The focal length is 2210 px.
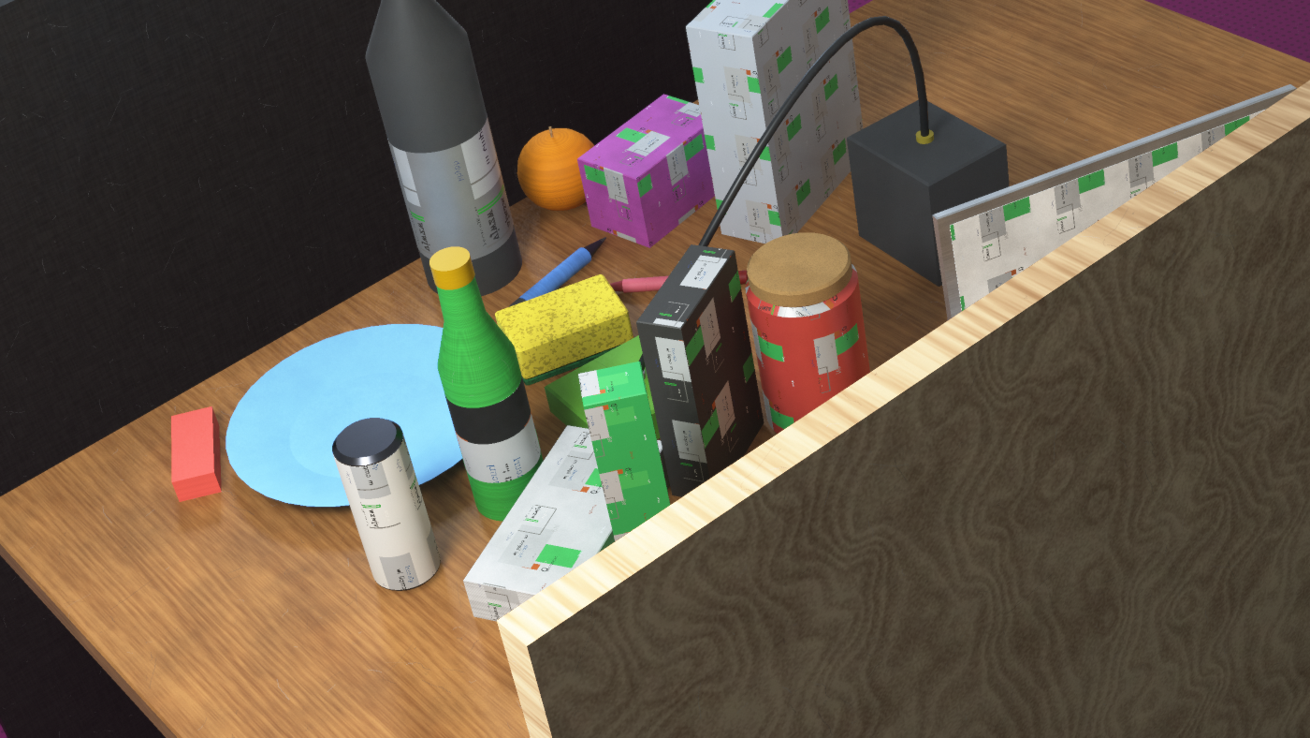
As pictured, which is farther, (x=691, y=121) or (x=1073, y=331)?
(x=691, y=121)

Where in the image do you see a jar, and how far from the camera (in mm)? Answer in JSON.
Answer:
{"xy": [805, 323], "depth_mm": 1651}

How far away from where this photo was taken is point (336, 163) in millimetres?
2309

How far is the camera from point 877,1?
2.26 m

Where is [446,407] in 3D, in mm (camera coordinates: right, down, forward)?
(-173, 32, 1839)

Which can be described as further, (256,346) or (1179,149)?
(256,346)

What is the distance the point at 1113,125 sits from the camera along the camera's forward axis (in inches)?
79.30

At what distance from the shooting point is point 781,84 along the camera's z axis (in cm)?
187.7

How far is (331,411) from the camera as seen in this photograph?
1.86 m

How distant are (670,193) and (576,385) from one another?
263 millimetres

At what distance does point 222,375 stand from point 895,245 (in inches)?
23.47

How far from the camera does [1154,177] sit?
5.438ft

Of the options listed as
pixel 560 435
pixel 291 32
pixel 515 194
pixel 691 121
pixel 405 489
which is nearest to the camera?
pixel 405 489

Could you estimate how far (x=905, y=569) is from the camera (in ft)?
3.18

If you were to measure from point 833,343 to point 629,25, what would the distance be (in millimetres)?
910

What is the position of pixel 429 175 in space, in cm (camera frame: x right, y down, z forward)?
(-19.3, -16.5, 188.5)

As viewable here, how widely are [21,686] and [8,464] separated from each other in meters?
0.27

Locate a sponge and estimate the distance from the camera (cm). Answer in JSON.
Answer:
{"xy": [565, 328], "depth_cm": 184.1}

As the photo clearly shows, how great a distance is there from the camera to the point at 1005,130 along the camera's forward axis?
2.04 meters
